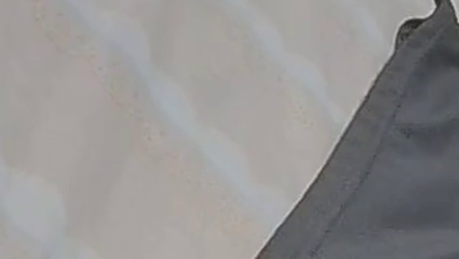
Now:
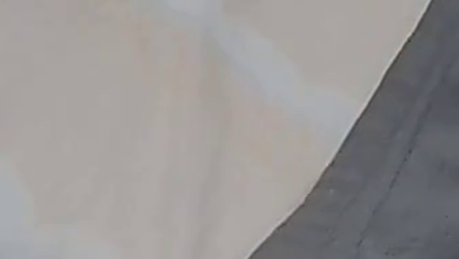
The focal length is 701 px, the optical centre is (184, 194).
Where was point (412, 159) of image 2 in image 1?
out of view
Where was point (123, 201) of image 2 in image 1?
out of view
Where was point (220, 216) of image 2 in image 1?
out of view
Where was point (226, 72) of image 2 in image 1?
out of view
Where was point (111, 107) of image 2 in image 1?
out of view
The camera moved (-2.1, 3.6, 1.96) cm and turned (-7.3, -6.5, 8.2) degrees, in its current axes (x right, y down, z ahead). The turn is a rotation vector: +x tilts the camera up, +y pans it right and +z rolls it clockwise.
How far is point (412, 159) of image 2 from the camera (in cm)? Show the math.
Same point in image 1: out of view, so can't triangulate
Depth ≈ 17.0 cm
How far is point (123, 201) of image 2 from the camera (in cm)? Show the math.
Same point in image 1: out of view, so can't triangulate
Depth ≈ 14.7 cm
